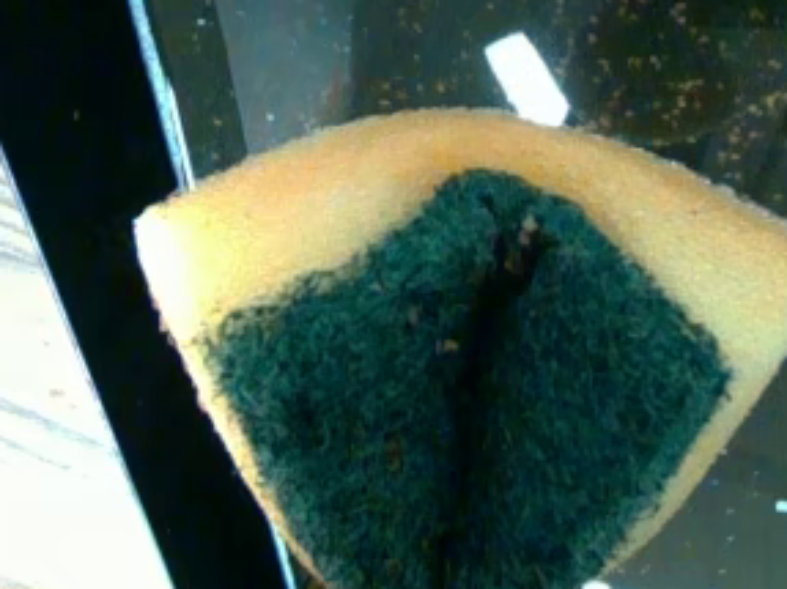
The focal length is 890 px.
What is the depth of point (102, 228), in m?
0.18
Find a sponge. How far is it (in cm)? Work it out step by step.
Position in the image: (483, 313)
Endpoints: (287, 145), (663, 521)
Apparent size = sqrt((663 - 287)^2 + (521 - 145)^2) = 532 px
Actual size: about 4.5 cm
Depth = focal length * actual size / apparent size = 890 * 4.5 / 532 = 7.5 cm
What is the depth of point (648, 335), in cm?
6.7
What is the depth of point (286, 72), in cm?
18.0
